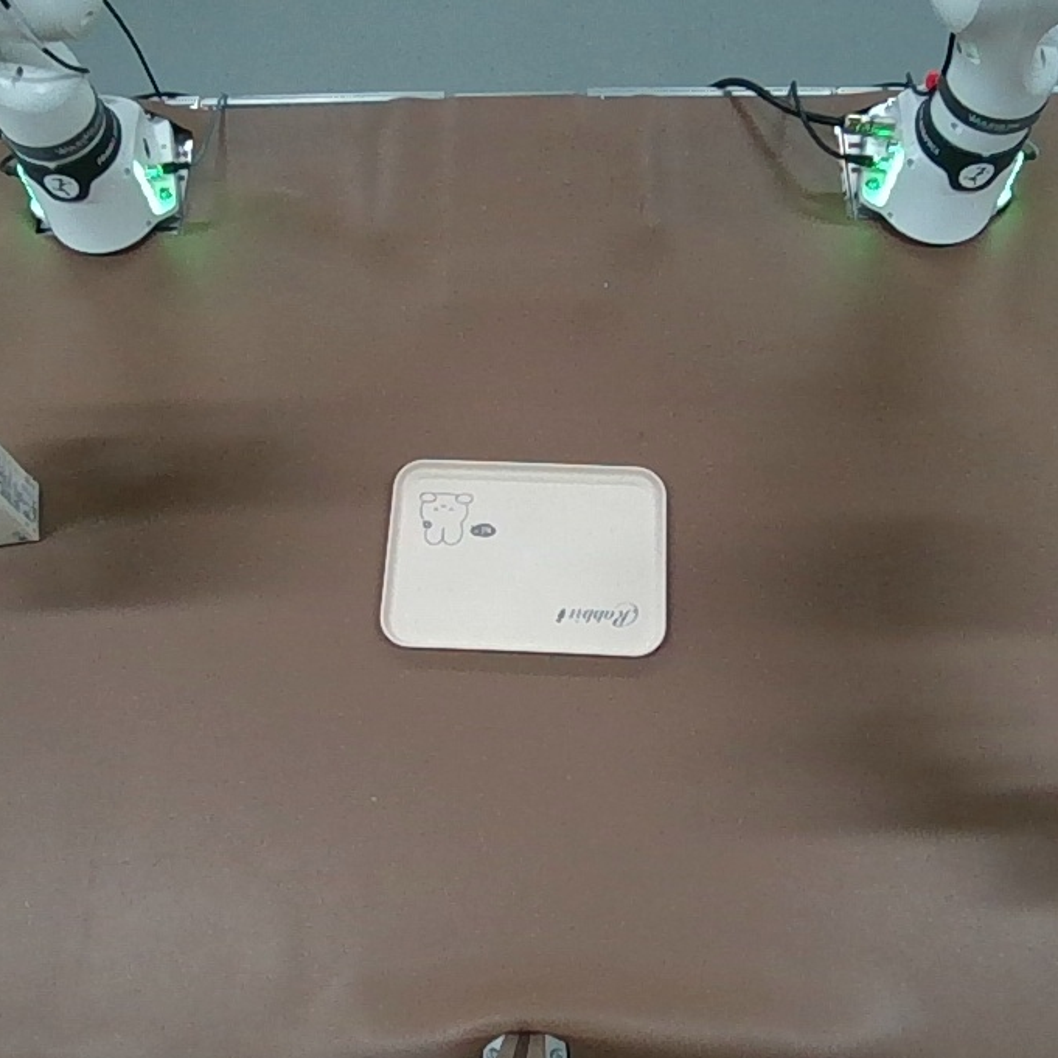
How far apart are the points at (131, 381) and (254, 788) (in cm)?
51.4
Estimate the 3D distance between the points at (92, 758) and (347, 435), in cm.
44.5
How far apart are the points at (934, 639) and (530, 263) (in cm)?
64.0
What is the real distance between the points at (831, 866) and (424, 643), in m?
0.468
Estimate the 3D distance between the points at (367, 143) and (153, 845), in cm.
89.9
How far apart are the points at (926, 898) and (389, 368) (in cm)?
81.4
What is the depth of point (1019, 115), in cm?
108.0
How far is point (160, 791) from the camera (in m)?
1.052
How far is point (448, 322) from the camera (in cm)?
123.1
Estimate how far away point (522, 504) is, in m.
1.149
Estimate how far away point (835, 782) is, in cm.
104.1
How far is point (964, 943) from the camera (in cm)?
98.3
